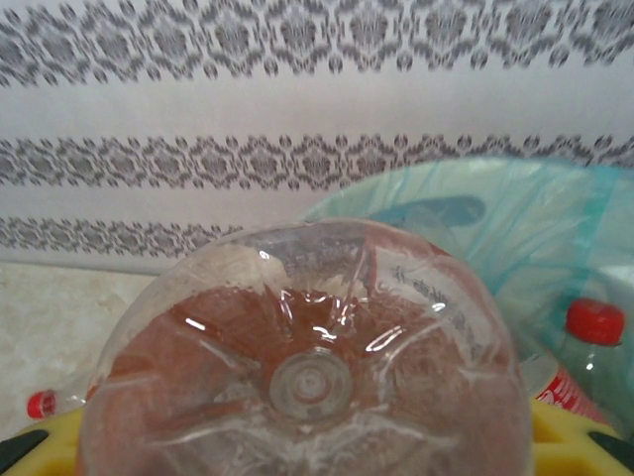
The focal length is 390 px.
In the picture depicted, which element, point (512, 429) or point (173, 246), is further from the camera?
point (173, 246)

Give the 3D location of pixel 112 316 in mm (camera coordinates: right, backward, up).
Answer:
(-299, -564, -109)

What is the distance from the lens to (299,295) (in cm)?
7.9

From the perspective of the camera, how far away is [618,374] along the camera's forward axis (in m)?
0.241

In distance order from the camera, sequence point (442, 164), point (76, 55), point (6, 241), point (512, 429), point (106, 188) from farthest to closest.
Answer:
point (6, 241)
point (106, 188)
point (76, 55)
point (442, 164)
point (512, 429)

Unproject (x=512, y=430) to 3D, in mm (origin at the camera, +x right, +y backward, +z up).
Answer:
(34, -68, -33)

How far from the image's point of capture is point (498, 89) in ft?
1.087

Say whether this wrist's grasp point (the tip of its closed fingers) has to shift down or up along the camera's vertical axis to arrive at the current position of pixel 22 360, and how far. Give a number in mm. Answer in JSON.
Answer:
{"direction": "down", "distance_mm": 127}

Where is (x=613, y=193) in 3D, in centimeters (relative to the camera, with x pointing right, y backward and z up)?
(16.2, -21.1, 2.6)

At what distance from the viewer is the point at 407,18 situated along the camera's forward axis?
305mm

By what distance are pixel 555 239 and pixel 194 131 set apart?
1.150 feet

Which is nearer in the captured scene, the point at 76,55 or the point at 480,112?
the point at 480,112

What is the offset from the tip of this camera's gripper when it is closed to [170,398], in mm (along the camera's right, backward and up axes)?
(-24, 32, 11)

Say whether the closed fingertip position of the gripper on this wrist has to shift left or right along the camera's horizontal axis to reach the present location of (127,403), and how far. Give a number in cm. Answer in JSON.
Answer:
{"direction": "left", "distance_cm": 3.0}

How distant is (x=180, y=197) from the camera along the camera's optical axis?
0.493 meters

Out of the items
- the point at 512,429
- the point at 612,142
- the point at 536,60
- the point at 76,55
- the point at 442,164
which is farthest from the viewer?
the point at 76,55

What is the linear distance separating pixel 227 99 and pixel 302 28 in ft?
0.343

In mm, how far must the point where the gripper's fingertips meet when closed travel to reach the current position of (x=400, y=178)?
174

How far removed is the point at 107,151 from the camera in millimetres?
457

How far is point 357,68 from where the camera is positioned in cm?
34.1

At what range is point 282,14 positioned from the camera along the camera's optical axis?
0.319 meters

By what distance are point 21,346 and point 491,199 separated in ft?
2.073

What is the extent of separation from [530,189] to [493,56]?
0.466 feet

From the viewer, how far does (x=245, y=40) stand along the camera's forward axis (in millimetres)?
339

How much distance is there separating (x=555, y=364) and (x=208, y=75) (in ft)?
1.183

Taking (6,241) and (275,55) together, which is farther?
(6,241)

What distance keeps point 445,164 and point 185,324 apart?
20.9 cm
